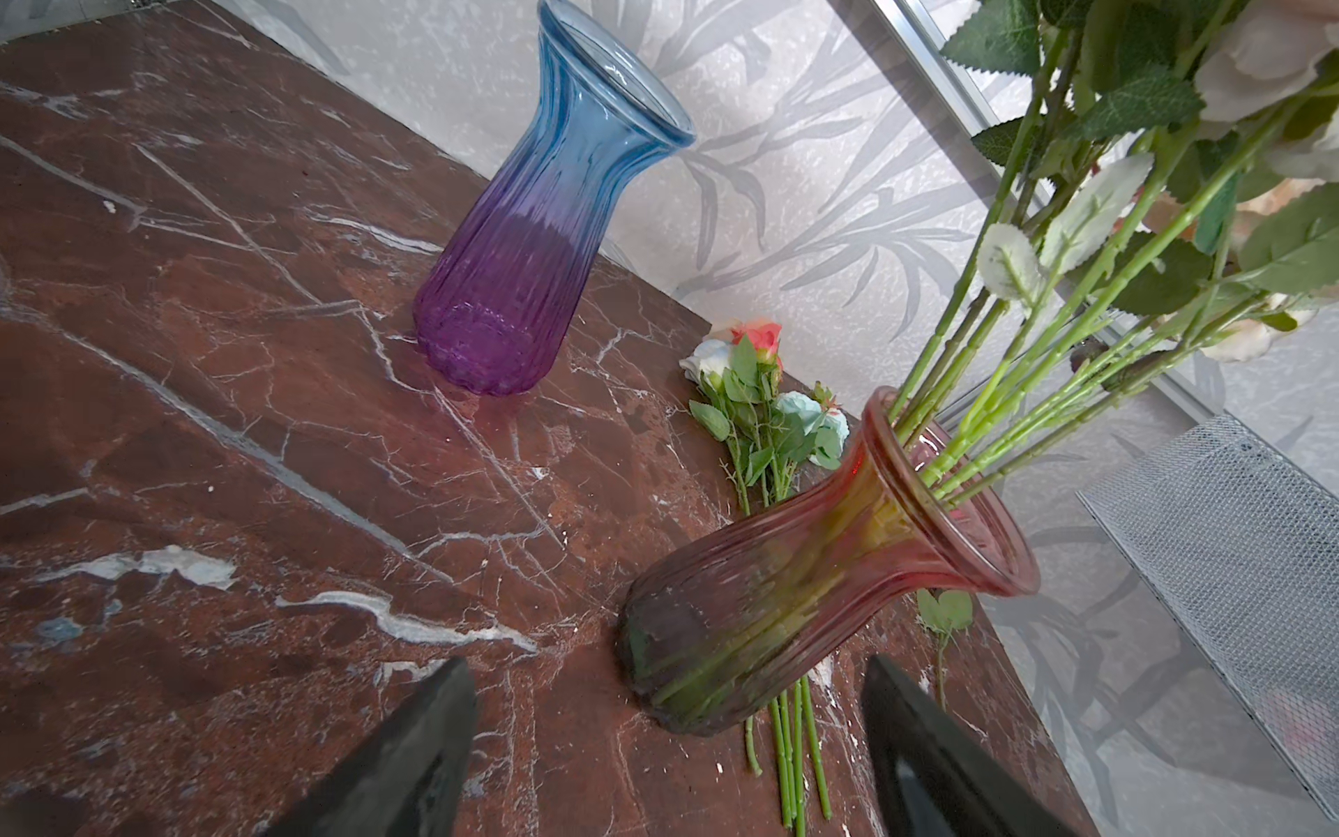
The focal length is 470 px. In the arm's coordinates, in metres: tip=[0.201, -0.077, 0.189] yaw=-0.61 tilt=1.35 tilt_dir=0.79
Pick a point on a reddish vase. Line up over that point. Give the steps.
Reddish vase: pixel (760, 597)
Spot straight below the gripper: below the picture
Gap right in the picture ≈ 0.115 m
Gap up in the picture ≈ 0.084 m
Picture right, in the arm's axes = (cos(yaw), sin(yaw)) = (cos(-0.61), sin(-0.61)) = (0.820, -0.573)
Picture up, in the arm's axes = (-sin(yaw), cos(yaw)) = (0.573, 0.820)
Move = gap right · picture right + gap up · picture up = 0.115 · (0.820, -0.573) + 0.084 · (0.573, 0.820) = (0.142, 0.003) m
New position = tip + move = (0.201, -0.077) + (0.142, 0.003) = (0.343, -0.074) m
Distance to move = √(0.142² + 0.003²) = 0.142 m
Lined up to begin with (within 0.02 m)? 0.142 ≥ 0.02, so no
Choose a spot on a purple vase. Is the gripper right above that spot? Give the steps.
Purple vase: pixel (499, 294)
Spot straight below the gripper: below the picture
Gap right in the picture ≈ -0.054 m
Gap up in the picture ≈ 0.241 m
Picture right, in the arm's axes = (cos(yaw), sin(yaw)) = (cos(-0.61), sin(-0.61)) = (0.820, -0.573)
Picture up, in the arm's axes = (-sin(yaw), cos(yaw)) = (0.573, 0.820)
Move = gap right · picture right + gap up · picture up = -0.054 · (0.820, -0.573) + 0.241 · (0.573, 0.820) = (0.094, 0.229) m
New position = tip + move = (0.201, -0.077) + (0.094, 0.229) = (0.295, 0.152) m
Distance to move = √(0.094² + 0.229²) = 0.248 m
Lined up (within 0.02 m)? 0.248 ≥ 0.02, so no
